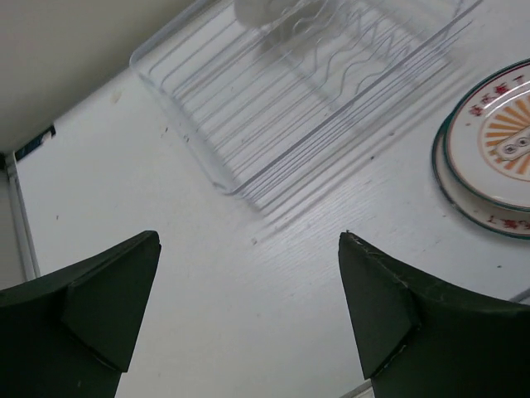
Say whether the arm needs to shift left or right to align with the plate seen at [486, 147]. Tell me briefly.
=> The answer is right.
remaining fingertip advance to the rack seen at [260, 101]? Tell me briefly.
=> The rack: 400 millimeters.
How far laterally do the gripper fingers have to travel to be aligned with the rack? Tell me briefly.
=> Roughly 5 millimeters right.
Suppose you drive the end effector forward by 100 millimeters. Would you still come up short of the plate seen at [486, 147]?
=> Yes.
